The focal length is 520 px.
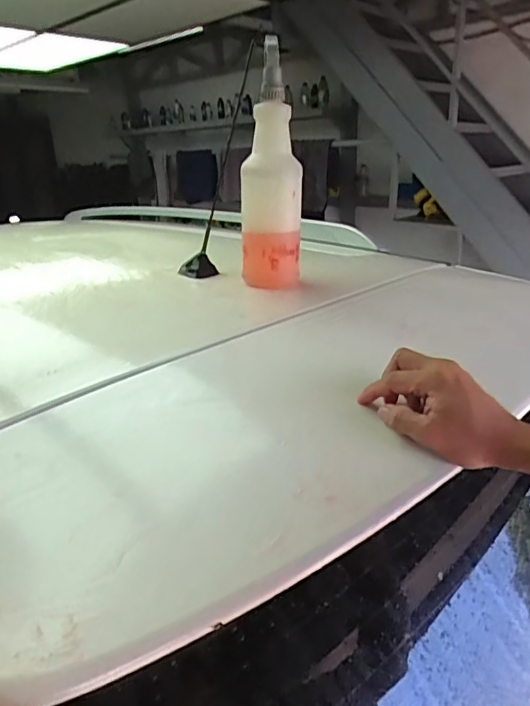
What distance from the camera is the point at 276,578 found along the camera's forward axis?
0.315m

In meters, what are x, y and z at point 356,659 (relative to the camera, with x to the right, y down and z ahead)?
(0.068, 0.229, 0.389)

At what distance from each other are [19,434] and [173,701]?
0.750 ft

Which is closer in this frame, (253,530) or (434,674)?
(253,530)

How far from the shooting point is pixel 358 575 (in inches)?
16.83

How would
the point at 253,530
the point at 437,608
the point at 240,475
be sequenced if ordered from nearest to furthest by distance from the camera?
1. the point at 253,530
2. the point at 240,475
3. the point at 437,608

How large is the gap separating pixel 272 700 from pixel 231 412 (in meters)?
0.207

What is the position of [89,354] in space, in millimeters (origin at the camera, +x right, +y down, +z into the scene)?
(-474, 5, 1407)

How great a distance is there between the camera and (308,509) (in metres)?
0.353

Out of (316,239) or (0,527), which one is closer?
(0,527)

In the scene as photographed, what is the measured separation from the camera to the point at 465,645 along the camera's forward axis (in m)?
0.429

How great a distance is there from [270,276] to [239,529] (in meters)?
0.458

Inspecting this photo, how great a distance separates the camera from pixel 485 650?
434 mm

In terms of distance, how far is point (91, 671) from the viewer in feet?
0.880

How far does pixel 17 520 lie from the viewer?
1.157 ft

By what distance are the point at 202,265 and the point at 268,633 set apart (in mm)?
568

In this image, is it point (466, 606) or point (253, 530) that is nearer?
point (253, 530)

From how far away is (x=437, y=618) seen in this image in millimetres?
431

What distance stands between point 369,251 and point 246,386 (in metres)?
0.786

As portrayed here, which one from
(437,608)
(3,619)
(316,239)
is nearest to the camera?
(3,619)

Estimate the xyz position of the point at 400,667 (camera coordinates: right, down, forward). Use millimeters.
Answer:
(104, 240, 399)

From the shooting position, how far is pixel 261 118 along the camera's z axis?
688 millimetres

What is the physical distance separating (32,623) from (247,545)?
0.420 ft
